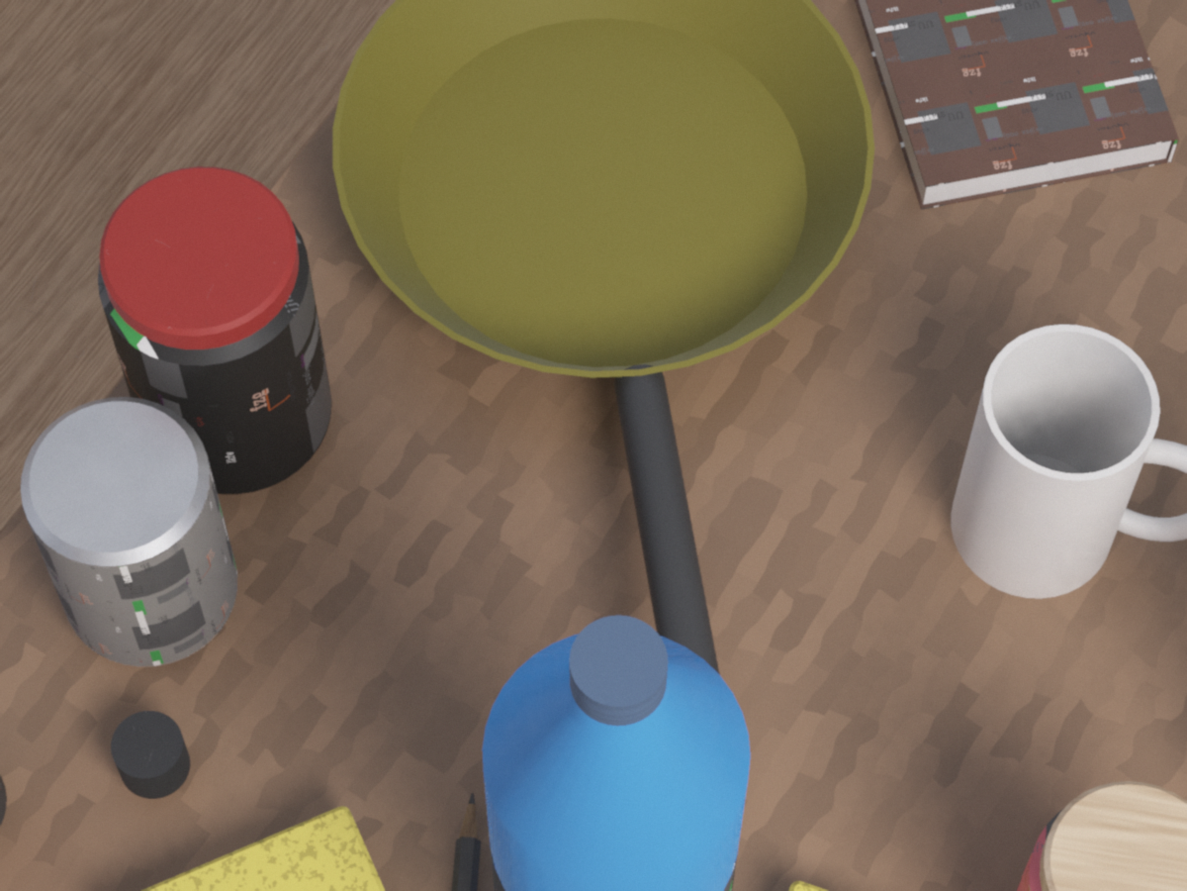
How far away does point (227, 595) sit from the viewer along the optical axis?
1.200 metres

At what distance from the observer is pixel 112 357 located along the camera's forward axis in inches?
84.58

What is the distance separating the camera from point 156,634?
1.175 metres

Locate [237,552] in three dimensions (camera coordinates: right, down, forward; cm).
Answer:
(-15.2, 4.6, 123.2)

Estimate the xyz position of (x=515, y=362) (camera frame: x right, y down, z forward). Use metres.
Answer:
(-0.033, -0.035, 1.222)

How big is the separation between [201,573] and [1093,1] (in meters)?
0.501

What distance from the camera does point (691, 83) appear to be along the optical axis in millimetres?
1335

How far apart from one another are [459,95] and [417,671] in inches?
11.24

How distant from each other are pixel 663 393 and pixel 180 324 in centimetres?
21.7

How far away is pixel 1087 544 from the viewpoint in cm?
118.2

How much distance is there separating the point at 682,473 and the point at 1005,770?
0.181 metres

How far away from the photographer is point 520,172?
1313mm

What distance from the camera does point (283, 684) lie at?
1.205 metres

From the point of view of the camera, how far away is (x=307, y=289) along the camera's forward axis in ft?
3.778

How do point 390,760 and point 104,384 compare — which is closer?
point 390,760

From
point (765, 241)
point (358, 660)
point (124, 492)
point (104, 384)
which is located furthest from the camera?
point (104, 384)

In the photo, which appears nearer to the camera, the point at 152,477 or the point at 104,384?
the point at 152,477
